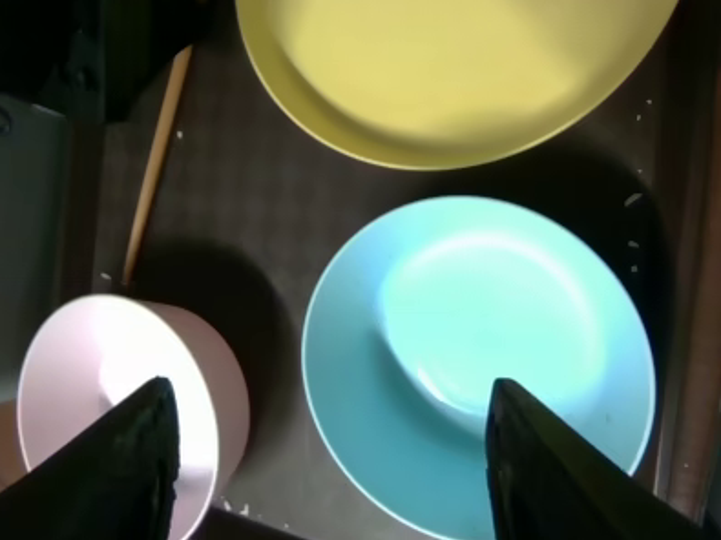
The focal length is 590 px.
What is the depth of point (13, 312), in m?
0.32
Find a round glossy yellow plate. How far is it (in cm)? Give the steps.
Position in the image: (453, 8)
Edge pixels: (241, 28), (661, 28)
Size in pixels = 661 - 241 = 420 px
Real size ≈ 17.0 cm
Distance = focal length · real size / size in pixels = 590 · 17.0 / 420 = 23.9 cm
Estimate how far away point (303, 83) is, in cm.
27.4
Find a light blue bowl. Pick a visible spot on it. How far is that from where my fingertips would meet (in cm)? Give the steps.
Where the fingertips would meet: pixel (323, 430), depth ≈ 9.5 cm
Light blue bowl: pixel (470, 298), depth ≈ 24.3 cm
Forward = object depth - fingertip depth = 24.3 - 9.5 = 14.8 cm
Right of the fingertips ≈ 6.0 cm
Down from the fingertips ≈ 0.0 cm
Straight-line distance = √(forward² + right² + down²) = √(14.8² + 6.0² + 0.0²) = 16.0 cm
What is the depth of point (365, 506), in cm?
26.4
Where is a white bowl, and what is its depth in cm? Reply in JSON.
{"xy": [114, 342], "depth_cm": 30.5}
